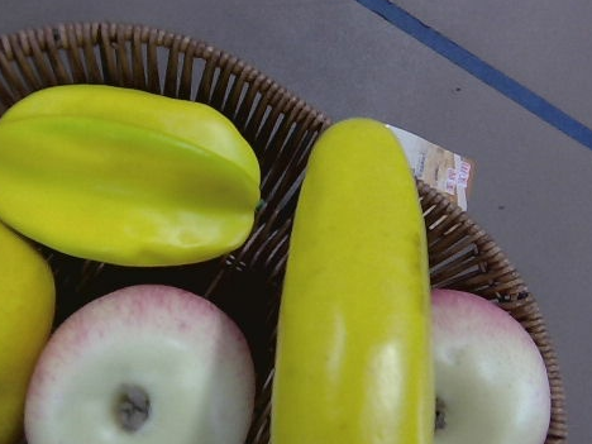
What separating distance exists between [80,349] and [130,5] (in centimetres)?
17.3

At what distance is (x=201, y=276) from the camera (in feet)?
0.851

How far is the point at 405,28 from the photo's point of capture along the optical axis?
1.011 ft

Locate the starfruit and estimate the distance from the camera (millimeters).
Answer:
(115,176), 204 millimeters

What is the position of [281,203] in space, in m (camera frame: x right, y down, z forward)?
(-0.007, -0.009, 0.269)

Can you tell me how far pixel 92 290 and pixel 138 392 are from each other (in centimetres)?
7.8

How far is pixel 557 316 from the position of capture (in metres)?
0.301

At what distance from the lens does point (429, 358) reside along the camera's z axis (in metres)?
0.131

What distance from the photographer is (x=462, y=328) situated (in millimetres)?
210

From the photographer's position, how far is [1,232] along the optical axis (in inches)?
7.98

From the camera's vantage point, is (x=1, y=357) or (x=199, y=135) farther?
(x=199, y=135)

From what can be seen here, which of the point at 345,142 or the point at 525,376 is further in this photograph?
the point at 525,376

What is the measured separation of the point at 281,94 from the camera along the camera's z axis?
0.792 feet

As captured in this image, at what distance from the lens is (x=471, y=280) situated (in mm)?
261

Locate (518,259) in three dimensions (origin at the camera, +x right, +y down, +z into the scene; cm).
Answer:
(11.4, 2.0, 30.2)

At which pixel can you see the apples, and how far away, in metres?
[141, 404], 0.181 metres

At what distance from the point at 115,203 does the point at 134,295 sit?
0.109 feet

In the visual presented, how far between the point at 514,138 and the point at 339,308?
0.220 meters

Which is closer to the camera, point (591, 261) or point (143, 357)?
point (143, 357)

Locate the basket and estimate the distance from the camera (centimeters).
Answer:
(135, 49), 23.6 centimeters
